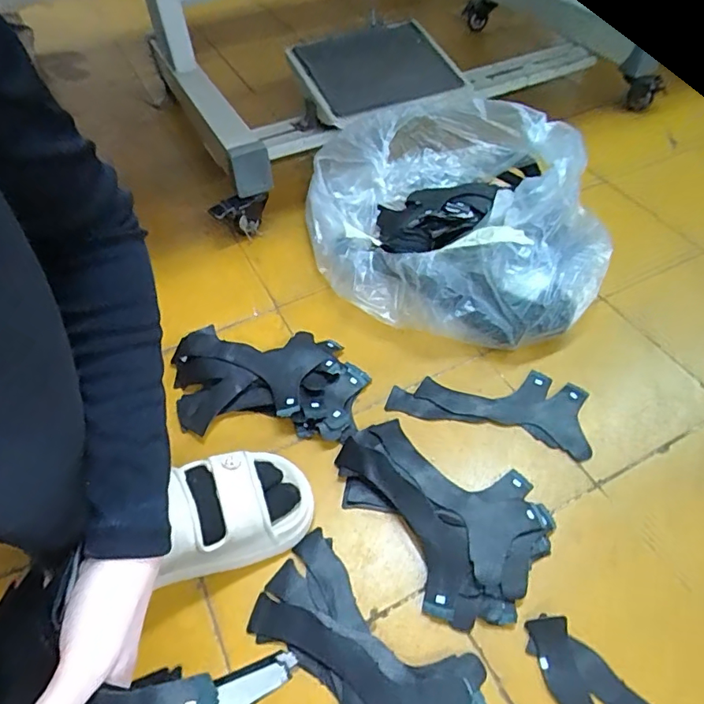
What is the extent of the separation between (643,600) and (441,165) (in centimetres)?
57.9

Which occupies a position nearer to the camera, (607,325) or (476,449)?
(476,449)

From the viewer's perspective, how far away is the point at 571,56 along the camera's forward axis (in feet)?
2.791

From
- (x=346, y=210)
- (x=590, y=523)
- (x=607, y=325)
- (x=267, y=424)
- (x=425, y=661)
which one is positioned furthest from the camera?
(x=346, y=210)

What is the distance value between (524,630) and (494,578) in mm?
48

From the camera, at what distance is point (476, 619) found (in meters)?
0.457

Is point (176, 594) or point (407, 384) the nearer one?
point (176, 594)

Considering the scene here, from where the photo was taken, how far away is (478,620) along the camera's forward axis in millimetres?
456

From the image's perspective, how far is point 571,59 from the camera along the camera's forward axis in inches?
33.77

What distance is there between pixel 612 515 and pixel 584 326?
0.237m

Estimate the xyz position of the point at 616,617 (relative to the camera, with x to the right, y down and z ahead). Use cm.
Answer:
(23.5, 23.6, 45.5)

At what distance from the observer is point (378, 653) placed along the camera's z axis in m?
0.441

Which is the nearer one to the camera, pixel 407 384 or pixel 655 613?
pixel 655 613

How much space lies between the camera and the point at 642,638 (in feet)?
1.459

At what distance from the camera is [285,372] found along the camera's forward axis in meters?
0.602

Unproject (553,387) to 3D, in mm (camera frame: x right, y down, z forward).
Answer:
(237, 42, 605)

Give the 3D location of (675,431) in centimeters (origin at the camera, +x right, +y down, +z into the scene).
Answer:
(35.4, 8.7, 56.4)

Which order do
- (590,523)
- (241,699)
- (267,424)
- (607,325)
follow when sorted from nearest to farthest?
(241,699) < (590,523) < (267,424) < (607,325)

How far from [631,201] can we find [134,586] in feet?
2.802

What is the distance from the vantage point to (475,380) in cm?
61.3

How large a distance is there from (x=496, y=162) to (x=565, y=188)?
173mm

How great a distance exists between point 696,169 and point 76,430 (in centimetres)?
93.7

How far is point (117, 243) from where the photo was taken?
0.335 m
